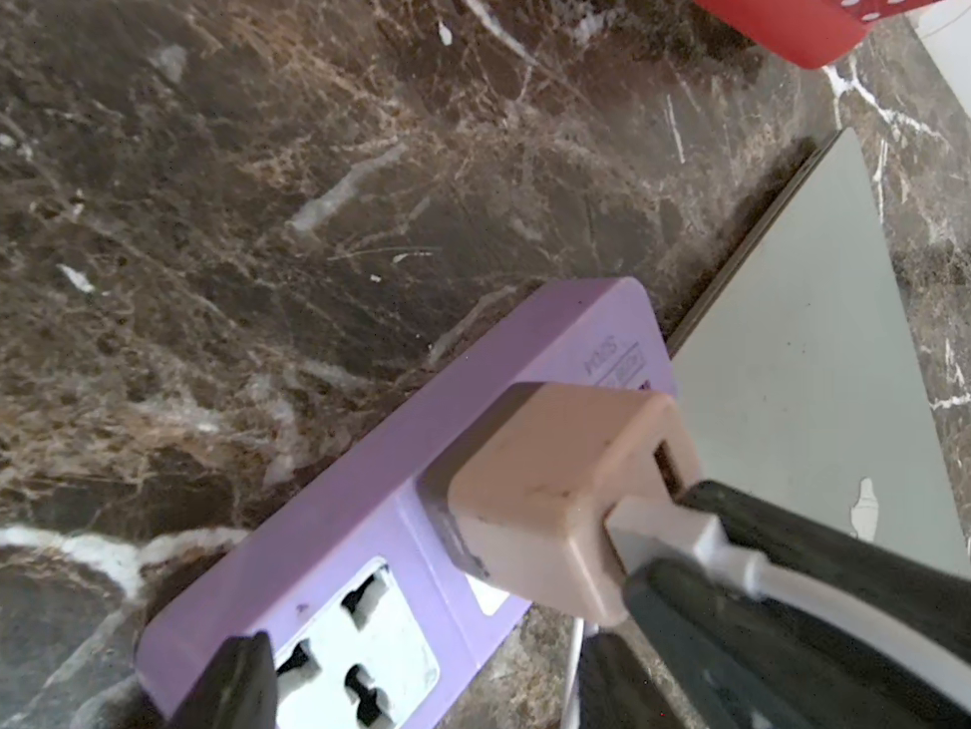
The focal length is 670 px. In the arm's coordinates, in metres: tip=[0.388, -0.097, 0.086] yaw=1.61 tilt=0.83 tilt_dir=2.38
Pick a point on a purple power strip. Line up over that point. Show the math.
Purple power strip: at (362, 524)
Spot straight below the gripper: (257, 571)
Gap right in the picture ≈ 0.019 m
Gap up in the picture ≈ 0.007 m
Picture right, in the arm's axes = (cos(yaw), sin(yaw)) = (cos(1.61), sin(1.61)) = (-0.039, 0.999)
Picture up, in the arm's axes = (-sin(yaw), cos(yaw)) = (-0.999, -0.039)
Move = gap right × picture right + gap up × picture up = 0.019 × (-0.039, 0.999) + 0.007 × (-0.999, -0.039) = (-0.008, 0.019) m
Goal = tip + move = (0.388, -0.097) + (-0.008, 0.019) = (0.380, -0.078) m
Length of the move = √((-0.008)² + 0.019²) = 0.021 m
Lined up before the move (within 0.02 m)? 0.021 ≥ 0.02, so no
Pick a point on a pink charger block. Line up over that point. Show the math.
Pink charger block: at (537, 493)
Spot straight below the gripper: (257, 571)
Gap right in the picture ≈ 0.035 m
Gap up in the picture ≈ 0.018 m
Picture right, in the arm's axes = (cos(yaw), sin(yaw)) = (cos(1.61), sin(1.61)) = (-0.039, 0.999)
Picture up, in the arm's axes = (-sin(yaw), cos(yaw)) = (-0.999, -0.039)
Move = gap right × picture right + gap up × picture up = 0.035 × (-0.039, 0.999) + 0.018 × (-0.999, -0.039) = (-0.019, 0.034) m
Goal = tip + move = (0.388, -0.097) + (-0.019, 0.034) = (0.369, -0.063) m
Length of the move = √((-0.019)² + 0.034²) = 0.039 m
Lined up before the move (within 0.02 m)? 0.039 ≥ 0.02, so no
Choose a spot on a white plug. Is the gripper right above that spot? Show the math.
White plug: at (671, 530)
Spot straight below the gripper: (257, 571)
Gap right in the picture ≈ 0.039 m
Gap up in the picture ≈ 0.015 m
Picture right, in the arm's axes = (cos(yaw), sin(yaw)) = (cos(1.61), sin(1.61)) = (-0.039, 0.999)
Picture up, in the arm's axes = (-sin(yaw), cos(yaw)) = (-0.999, -0.039)
Move = gap right × picture right + gap up × picture up = 0.039 × (-0.039, 0.999) + 0.015 × (-0.999, -0.039) = (-0.017, 0.038) m
Goal = tip + move = (0.388, -0.097) + (-0.017, 0.038) = (0.371, -0.059) m
Length of the move = √((-0.017)² + 0.038²) = 0.042 m
Lined up (within 0.02 m)? 0.042 ≥ 0.02, so no
